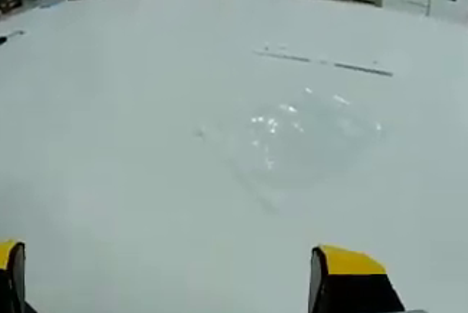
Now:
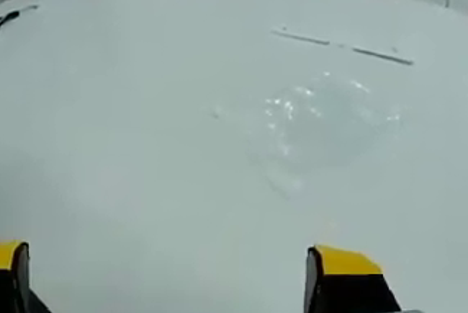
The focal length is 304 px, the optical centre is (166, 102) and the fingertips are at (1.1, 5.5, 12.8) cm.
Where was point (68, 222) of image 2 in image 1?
[62, 238]
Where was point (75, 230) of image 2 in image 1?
[69, 245]
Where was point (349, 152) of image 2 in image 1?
[333, 163]
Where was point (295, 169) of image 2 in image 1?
[281, 183]
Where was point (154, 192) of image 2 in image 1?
[144, 209]
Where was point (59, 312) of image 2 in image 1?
out of view
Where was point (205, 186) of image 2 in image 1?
[193, 202]
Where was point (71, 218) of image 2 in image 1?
[65, 234]
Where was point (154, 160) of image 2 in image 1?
[143, 179]
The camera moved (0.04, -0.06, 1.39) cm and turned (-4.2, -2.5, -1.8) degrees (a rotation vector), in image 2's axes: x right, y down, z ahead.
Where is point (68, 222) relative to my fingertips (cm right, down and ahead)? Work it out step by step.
Same point in image 1: (62, 238)
Lens distortion: too large to triangulate
Estimated depth: about 26.6 cm
Right of the camera: about -9.4 cm
Down from the camera: about 11.6 cm
From the fingertips = (right, down, depth) - fingertips = (-9.4, 11.6, 26.6) - (1.1, 5.5, 12.8) = (-10.5, 6.1, 13.8) cm
Is that point where the fingertips would close? no
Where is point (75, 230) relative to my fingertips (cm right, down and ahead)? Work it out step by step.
Same point in image 1: (69, 245)
Lens distortion: too large to triangulate
Estimated depth: about 25.9 cm
Right of the camera: about -8.5 cm
Down from the camera: about 12.0 cm
From the fingertips = (right, down, depth) - fingertips = (-8.5, 12.0, 25.9) - (1.1, 5.5, 12.8) = (-9.6, 6.5, 13.1) cm
Is that point where the fingertips would close? no
